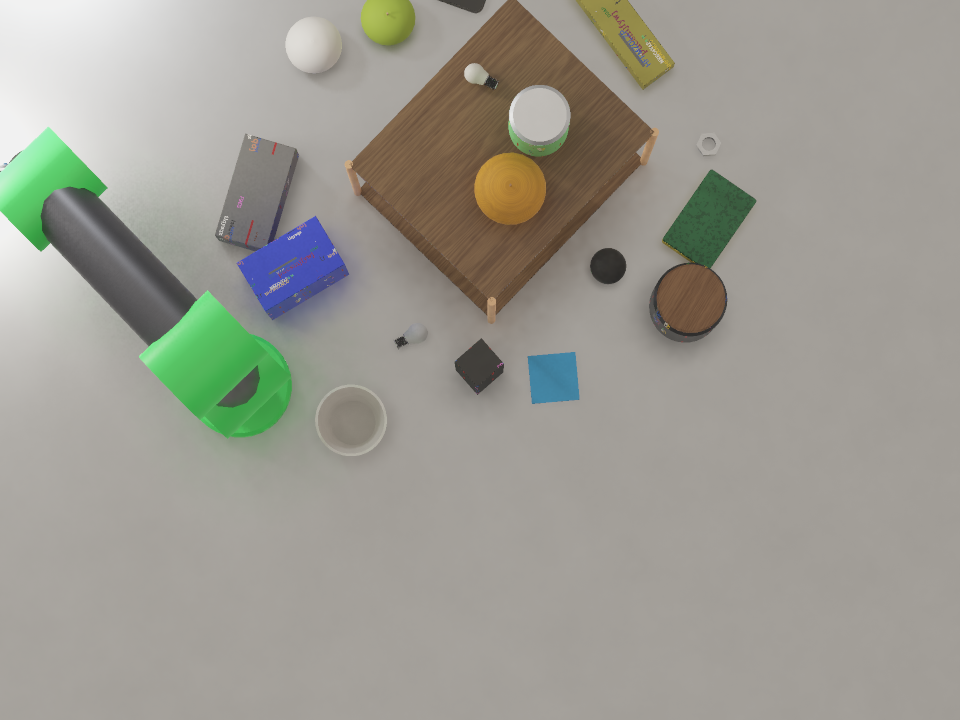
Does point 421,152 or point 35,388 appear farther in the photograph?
point 35,388

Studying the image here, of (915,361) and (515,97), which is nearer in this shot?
(515,97)

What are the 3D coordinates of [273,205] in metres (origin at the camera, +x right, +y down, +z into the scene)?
(-0.241, -0.180, 4.789)

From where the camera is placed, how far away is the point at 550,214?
454.1 centimetres

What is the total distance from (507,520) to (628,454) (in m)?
0.16

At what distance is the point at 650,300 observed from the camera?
15.829 feet

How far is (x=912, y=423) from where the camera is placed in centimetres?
485.4

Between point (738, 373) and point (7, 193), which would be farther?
point (738, 373)

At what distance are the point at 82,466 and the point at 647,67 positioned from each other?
815mm

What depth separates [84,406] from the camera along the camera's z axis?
15.932 ft

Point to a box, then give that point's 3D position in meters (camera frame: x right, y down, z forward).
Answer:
[257, 193], at (-0.259, -0.194, 4.790)

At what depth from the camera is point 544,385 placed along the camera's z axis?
4.85 metres

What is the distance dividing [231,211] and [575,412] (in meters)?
0.47

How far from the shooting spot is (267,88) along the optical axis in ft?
16.00

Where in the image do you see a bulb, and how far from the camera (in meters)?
(412, 335), 4.838 meters

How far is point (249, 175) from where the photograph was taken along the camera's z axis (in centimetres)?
479.1

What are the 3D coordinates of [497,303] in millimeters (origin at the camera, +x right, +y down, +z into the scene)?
(21, -67, 4844)

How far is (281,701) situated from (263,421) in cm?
33.1

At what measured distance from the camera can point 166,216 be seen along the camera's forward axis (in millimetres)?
4868
